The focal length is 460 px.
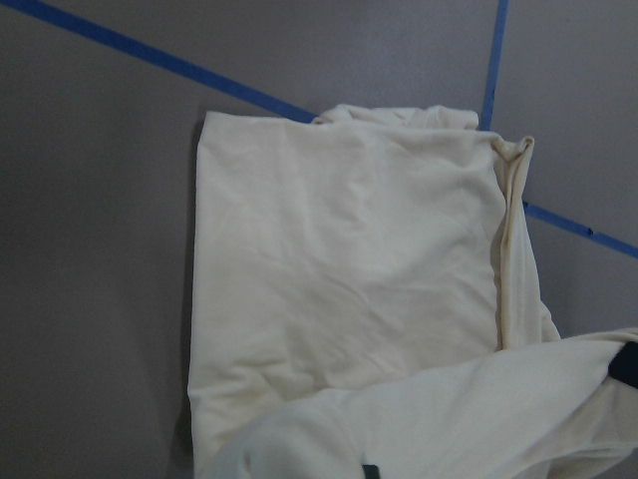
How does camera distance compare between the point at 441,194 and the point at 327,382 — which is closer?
the point at 327,382

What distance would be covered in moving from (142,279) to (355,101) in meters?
0.19

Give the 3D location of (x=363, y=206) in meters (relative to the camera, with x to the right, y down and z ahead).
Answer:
(0.030, -0.025, 0.315)

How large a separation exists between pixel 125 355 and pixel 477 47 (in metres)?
0.35

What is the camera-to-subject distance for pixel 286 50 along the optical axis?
0.32 metres

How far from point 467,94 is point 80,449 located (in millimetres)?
360

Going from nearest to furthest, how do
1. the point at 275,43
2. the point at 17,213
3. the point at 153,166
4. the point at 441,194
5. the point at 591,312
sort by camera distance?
the point at 17,213 → the point at 153,166 → the point at 275,43 → the point at 441,194 → the point at 591,312

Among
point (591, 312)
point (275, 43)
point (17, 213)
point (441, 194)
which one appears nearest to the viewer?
point (17, 213)

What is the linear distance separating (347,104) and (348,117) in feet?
0.06

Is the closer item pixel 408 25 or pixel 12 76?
pixel 12 76

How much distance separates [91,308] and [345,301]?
15.0 cm

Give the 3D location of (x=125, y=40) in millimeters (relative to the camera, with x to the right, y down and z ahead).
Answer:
(-117, -121, 277)

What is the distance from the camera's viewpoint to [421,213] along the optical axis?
0.34m

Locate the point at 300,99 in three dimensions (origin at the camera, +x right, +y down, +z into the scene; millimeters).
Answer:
(-13, -98, 318)

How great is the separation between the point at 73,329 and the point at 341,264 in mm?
160

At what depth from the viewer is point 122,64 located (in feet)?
0.90

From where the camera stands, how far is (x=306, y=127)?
0.998 feet

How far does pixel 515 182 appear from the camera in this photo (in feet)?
1.20

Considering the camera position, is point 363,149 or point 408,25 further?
point 408,25

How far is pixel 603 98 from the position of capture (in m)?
0.43

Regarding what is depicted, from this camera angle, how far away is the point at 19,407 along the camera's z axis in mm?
240

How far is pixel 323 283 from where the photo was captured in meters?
0.30

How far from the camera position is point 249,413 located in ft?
0.91
